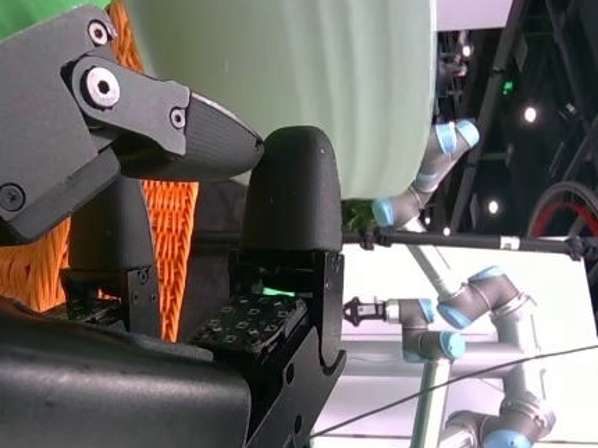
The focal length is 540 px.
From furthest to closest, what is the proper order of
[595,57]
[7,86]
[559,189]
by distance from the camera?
1. [559,189]
2. [595,57]
3. [7,86]

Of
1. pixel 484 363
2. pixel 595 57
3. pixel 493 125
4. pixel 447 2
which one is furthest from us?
pixel 493 125

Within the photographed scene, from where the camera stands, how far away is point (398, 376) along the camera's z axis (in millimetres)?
1820

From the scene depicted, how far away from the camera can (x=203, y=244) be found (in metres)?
1.01

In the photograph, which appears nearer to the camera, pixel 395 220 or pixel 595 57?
pixel 395 220

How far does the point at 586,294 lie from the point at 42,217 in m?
2.55

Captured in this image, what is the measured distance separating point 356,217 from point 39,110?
15.771 feet

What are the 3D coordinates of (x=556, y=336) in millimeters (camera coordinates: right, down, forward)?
(1052, 461, 2261)

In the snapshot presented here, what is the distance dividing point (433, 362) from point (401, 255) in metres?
0.88

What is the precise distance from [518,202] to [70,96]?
6643 mm

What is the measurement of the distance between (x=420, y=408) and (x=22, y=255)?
1.37 meters

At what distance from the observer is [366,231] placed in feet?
3.11

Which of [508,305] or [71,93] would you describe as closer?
[71,93]

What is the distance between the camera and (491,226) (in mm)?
6270

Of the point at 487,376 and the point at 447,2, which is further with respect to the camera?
the point at 447,2

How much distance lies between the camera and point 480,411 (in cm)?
178.5

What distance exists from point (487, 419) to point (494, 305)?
369 mm

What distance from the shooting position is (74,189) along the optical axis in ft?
0.30

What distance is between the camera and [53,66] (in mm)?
81

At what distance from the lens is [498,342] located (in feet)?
5.87

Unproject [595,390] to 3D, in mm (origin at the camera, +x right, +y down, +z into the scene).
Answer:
(1060, 597, 1973)

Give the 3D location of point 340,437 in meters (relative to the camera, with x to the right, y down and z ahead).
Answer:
(0.150, 0.785, 1.961)

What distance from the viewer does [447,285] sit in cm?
182.5
